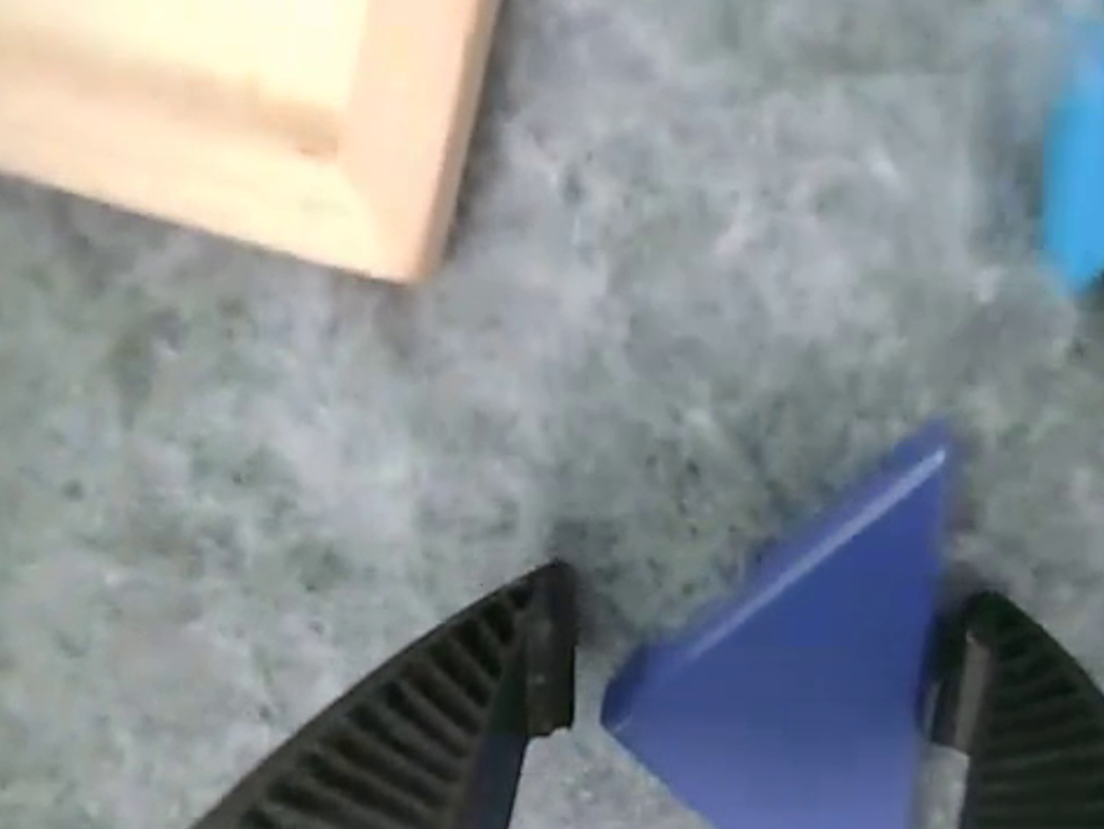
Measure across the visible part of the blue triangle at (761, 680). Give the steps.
True size ≈ 3.2 cm
Edge pixels: (626, 666), (921, 698)
Size in the image = sqrt((921 - 626)^2 + (698 - 666)^2) = 297 px
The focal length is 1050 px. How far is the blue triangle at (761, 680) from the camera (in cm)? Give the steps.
Depth = focal length * true size / size in the image = 1050 * 3.2 / 297 = 11.3 cm
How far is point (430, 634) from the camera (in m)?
0.105
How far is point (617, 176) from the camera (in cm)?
10.1
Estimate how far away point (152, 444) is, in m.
0.114
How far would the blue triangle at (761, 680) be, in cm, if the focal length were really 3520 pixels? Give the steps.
Depth = focal length * true size / size in the image = 3520 * 3.2 / 297 = 37.9 cm
